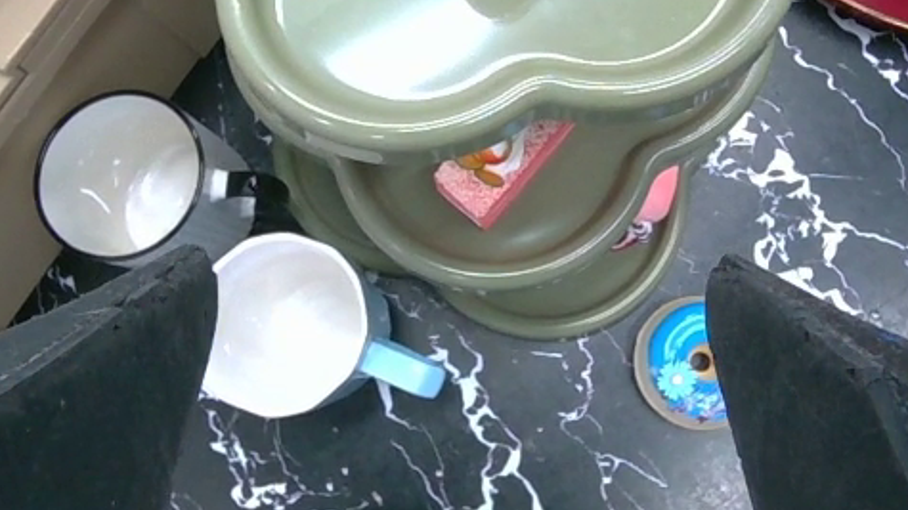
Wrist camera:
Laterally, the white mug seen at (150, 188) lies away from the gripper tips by 0.18 m to the left.
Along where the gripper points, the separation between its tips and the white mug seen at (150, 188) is 0.20 m.
